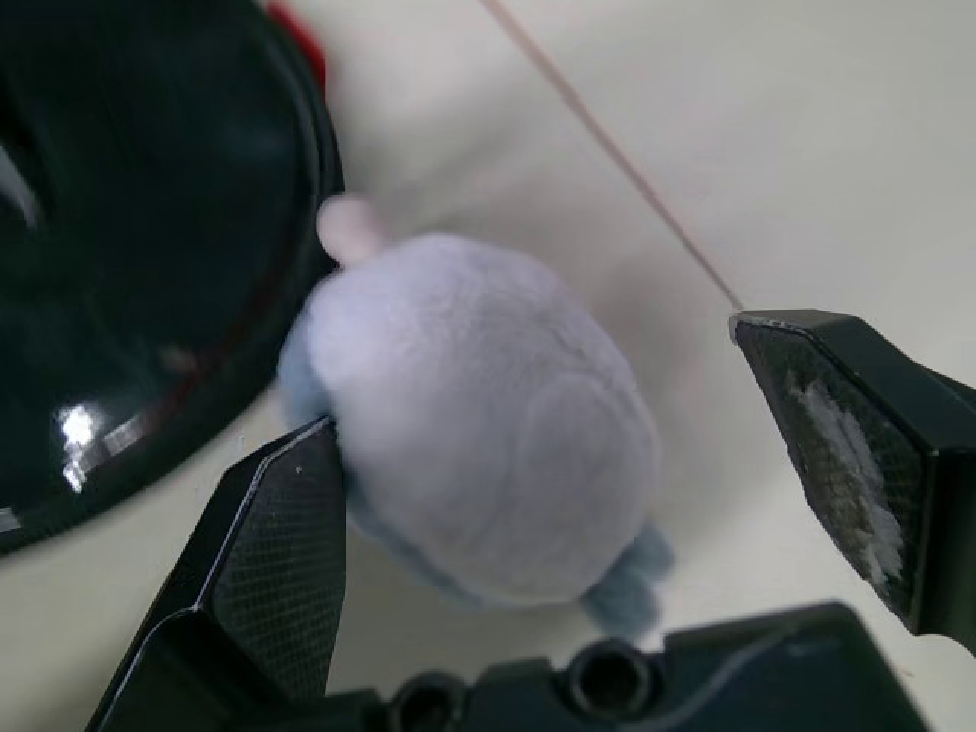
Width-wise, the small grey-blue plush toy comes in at 7.3 centimeters.
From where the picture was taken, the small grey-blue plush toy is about 9.4 centimeters away.
